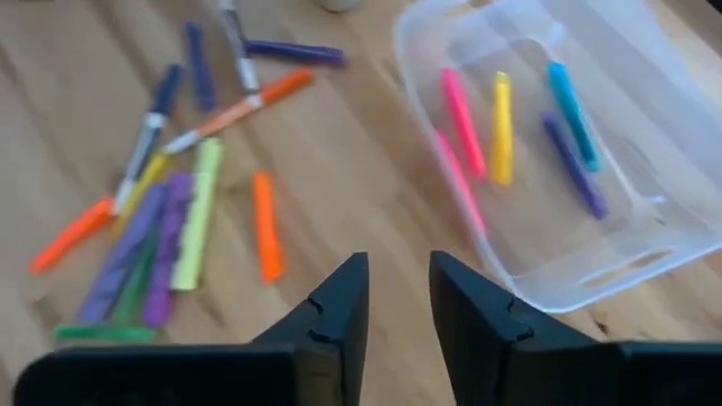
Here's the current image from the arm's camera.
To face the purple highlighter near (156, 310) head-on, the hand should translate 173mm to the left and 119mm down.
The approach depth from the fingertips to the purple highlighter near (156, 310) is about 136mm.
